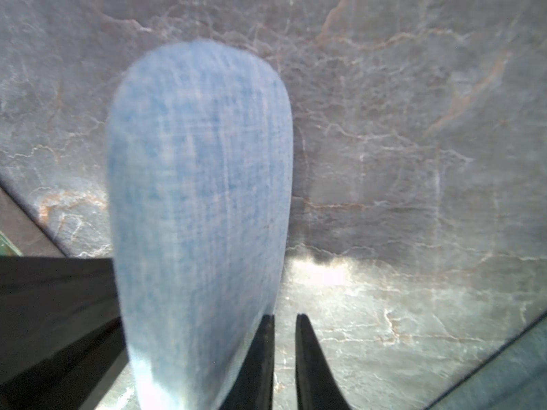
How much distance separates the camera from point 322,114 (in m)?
0.087

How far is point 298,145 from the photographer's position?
9.4 cm

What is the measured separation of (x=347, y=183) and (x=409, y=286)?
0.054 metres

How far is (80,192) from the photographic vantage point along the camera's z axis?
144mm

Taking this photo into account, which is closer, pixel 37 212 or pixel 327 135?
pixel 327 135

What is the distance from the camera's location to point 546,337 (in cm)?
8.6

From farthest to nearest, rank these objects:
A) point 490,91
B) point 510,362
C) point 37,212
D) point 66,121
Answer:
point 37,212 → point 66,121 → point 510,362 → point 490,91

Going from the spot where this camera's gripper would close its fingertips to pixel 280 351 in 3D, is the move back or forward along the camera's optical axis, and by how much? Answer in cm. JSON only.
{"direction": "forward", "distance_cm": 4.9}

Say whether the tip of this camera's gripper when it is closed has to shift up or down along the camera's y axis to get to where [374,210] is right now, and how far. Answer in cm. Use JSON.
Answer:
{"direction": "up", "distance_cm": 4.6}

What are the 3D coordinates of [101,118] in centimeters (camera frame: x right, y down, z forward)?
(-8.7, -4.1, 11.8)

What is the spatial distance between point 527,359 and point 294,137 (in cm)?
12.5

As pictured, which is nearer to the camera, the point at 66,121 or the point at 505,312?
the point at 505,312

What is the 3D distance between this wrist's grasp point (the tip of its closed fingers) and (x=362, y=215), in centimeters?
5.6

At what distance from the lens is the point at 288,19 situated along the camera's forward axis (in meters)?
0.079

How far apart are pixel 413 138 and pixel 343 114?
0.086 feet

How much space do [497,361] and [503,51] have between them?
0.387ft

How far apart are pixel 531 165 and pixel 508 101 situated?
2.3 cm

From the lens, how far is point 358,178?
9.2cm

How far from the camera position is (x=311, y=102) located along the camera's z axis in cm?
8.6

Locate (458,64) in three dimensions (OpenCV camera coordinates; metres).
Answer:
(0.059, -0.042, 0.070)

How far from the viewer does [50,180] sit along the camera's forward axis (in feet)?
0.483

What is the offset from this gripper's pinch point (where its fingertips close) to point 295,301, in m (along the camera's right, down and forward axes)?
(0.008, 0.001, 0.030)

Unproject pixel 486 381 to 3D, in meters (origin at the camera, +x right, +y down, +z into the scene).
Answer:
(0.096, 0.074, 0.102)

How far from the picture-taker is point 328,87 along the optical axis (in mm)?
83

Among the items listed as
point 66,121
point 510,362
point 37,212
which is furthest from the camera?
point 37,212

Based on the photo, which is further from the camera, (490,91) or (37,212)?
(37,212)

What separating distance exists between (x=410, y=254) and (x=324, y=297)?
46 millimetres
